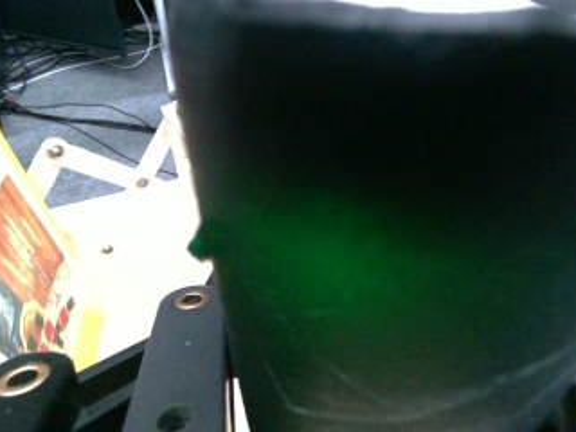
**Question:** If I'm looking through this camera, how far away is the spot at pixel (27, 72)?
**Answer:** Around 5.7 ft

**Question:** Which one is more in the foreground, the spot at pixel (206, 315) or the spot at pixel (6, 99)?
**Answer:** The spot at pixel (206, 315)

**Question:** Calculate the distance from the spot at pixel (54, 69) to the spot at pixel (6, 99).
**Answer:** Around 0.9 ft

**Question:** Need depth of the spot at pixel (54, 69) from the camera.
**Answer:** Around 5.8 ft

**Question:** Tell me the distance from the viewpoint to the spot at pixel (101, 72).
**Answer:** Around 5.8 ft

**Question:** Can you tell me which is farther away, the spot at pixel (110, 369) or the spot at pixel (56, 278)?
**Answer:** The spot at pixel (56, 278)

